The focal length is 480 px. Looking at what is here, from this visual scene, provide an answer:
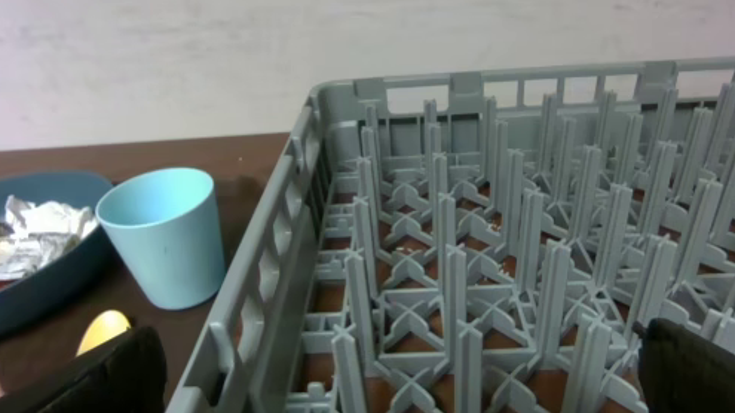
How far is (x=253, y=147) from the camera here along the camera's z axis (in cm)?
59.7

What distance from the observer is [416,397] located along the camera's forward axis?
264 mm

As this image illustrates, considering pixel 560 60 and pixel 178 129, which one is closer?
pixel 560 60

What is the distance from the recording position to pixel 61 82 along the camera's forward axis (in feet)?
1.993

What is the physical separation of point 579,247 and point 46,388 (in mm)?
348

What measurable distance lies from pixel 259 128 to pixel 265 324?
41.4 centimetres

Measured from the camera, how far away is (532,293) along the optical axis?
318 mm

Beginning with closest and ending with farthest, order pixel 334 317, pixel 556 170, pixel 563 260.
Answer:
pixel 563 260
pixel 334 317
pixel 556 170

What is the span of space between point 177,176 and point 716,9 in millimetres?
602

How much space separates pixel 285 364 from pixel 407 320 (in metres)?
0.079

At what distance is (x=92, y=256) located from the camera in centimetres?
37.6

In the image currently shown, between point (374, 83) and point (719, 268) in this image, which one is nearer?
point (719, 268)

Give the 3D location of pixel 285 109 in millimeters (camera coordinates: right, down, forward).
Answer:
(-102, -124, 612)

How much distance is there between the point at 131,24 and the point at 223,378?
0.502 meters

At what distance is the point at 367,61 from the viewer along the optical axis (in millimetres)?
574

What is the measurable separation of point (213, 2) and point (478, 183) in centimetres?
36.3

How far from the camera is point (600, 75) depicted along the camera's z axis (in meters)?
0.448

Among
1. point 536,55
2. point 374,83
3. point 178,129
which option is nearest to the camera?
point 374,83

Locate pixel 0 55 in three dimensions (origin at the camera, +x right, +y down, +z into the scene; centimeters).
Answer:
(-44.2, -18.3, 59.3)

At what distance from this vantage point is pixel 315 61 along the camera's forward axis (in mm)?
577

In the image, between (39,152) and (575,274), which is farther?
(39,152)

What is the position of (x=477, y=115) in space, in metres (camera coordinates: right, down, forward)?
(0.112, -0.093, 0.479)

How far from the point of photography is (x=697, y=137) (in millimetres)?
405
